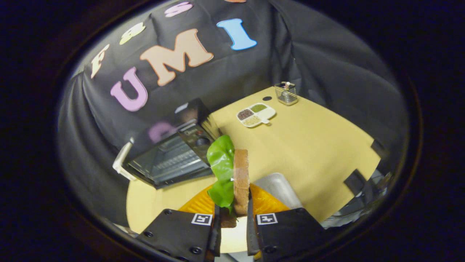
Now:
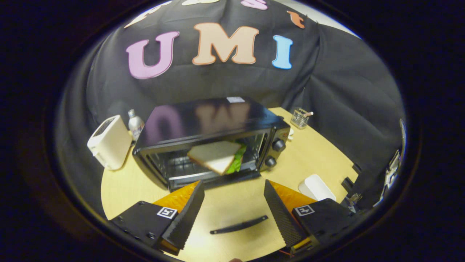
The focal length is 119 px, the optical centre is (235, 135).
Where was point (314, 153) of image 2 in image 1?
[300, 136]
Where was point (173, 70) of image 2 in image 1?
[151, 95]
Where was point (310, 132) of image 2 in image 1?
[306, 105]
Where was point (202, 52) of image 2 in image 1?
[161, 73]
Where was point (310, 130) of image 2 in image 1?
[305, 102]
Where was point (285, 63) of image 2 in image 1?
[247, 41]
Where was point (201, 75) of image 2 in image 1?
[173, 89]
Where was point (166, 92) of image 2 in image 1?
[157, 113]
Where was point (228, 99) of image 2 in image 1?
[177, 109]
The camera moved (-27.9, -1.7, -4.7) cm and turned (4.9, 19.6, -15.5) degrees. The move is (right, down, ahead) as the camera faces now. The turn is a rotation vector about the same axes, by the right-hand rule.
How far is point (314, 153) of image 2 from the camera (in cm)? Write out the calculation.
Match in image 1: (300, 136)
Lens distortion: too large to triangulate
Depth by eye ~ 44.3 cm
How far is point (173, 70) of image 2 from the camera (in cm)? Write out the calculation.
Match in image 1: (151, 95)
Lens distortion: too large to triangulate
Depth by eye ~ 45.2 cm
